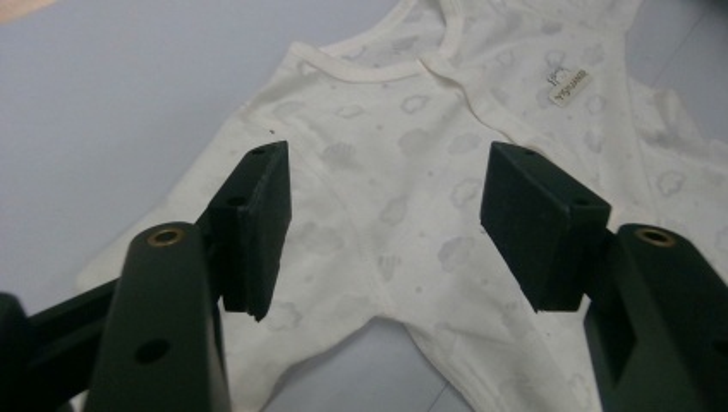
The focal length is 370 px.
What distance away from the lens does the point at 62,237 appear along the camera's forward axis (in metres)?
0.162

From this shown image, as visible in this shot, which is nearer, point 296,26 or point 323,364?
point 323,364

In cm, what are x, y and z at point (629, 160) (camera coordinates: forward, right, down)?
(22.4, 16.1, -2.8)

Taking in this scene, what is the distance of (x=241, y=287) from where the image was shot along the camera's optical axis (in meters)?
0.082

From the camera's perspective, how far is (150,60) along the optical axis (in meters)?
0.209

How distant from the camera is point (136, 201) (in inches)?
6.84

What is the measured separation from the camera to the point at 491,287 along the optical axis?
177mm

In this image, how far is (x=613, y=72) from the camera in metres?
0.256

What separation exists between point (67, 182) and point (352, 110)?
144 mm

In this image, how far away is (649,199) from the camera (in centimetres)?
21.1

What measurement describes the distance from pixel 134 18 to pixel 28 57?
0.058 metres

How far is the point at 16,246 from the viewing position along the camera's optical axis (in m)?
0.157

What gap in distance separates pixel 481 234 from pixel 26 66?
253mm

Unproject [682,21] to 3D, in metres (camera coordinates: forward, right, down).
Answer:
(0.295, 0.253, -0.147)

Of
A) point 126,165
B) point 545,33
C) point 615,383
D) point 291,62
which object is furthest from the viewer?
point 545,33

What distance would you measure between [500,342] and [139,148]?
0.197 meters

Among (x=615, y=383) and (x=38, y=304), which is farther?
(x=38, y=304)

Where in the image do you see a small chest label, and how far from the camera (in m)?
(567, 84), 0.243 m
